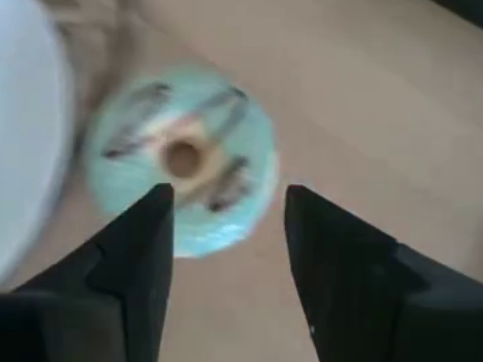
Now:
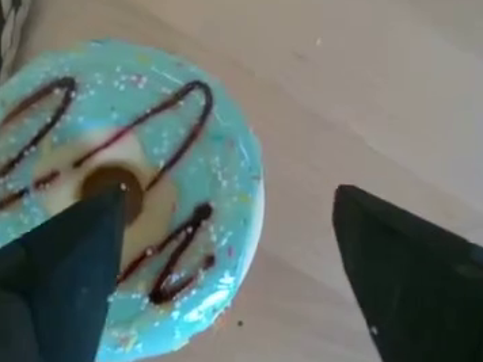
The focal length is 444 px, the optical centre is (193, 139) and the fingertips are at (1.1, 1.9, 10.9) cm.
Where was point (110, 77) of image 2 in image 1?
[188, 84]
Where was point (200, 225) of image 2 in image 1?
[239, 169]
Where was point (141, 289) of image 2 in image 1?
[203, 202]
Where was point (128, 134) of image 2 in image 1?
[199, 116]
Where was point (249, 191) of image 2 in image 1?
[267, 149]
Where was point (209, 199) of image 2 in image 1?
[244, 155]
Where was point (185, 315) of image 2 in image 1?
[228, 224]
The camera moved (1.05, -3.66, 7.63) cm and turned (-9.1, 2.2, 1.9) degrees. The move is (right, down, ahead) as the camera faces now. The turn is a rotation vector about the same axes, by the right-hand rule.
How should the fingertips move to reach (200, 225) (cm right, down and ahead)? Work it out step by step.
In image 1: (239, 169)
Lens distortion: small
Without the rotation = (239, 169) rotated by (9.1, -2.2, -1.9) degrees = (222, 97)
Shift in y = 97 - 225 = -128 px
Pixels from centre = 97 - 139 = -42 px
Depth = (focal length × move down - pixels from centre × move ahead) / shift = (444 × (-3.66) - (-42) × 7.63) / (-128) = (-1625.04 - (-320.46)) / (-128) = -1304.58 / (-128) = 10.2 cm
Right of the camera = (x - centre x) × depth / focal length = (200 - 193) × 10.2 / 444 = 0.2 cm
Down from the camera = (y - centre y) × depth / focal length = (225 - 139) × 10.2 / 444 = 2.0 cm
From the fingertips = (right, down, depth) - fingertips = (0.2, 2.0, 10.2) - (1.1, 1.9, 10.9) = (-0.9, 0.1, -0.7) cm
Between the fingers? yes
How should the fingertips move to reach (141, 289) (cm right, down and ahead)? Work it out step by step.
In image 1: (203, 202)
Lens distortion: small
Without the rotation = (203, 202) rotated by (9.1, -2.2, -1.9) degrees = (187, 131)
Shift in y = 131 - 289 = -158 px
Pixels from centre = 131 - 139 = -8 px
Depth = (focal length × move down - pixels from centre × move ahead) / shift = (444 × (-3.66) - (-8) × 7.63) / (-158) = (-1625.04 - (-61.04)) / (-158) = -1564 / (-158) = 9.9 cm
Right of the camera = (x - centre x) × depth / focal length = (141 - 193) × 9.9 / 444 = -1.2 cm
Down from the camera = (y - centre y) × depth / focal length = (289 - 139) × 9.9 / 444 = 3.3 cm
From the fingertips = (right, down, depth) - fingertips = (-1.2, 3.3, 9.9) - (1.1, 1.9, 10.9) = (-2.3, 1.4, -1.0) cm
Between the fingers? maybe
